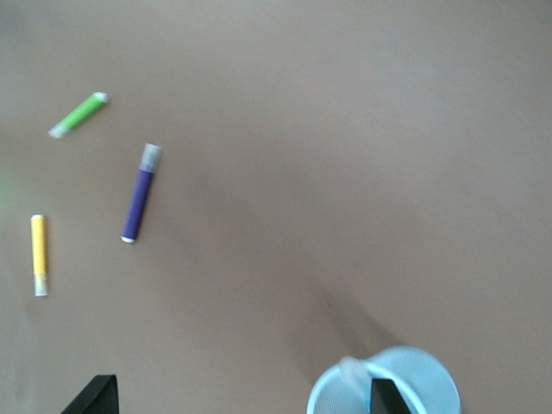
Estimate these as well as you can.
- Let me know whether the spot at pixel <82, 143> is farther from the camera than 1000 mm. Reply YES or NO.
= NO
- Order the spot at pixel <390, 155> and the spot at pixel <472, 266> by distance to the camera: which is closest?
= spot at pixel <472, 266>
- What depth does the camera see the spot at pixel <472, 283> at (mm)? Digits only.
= 333
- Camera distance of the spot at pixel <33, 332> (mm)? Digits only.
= 679
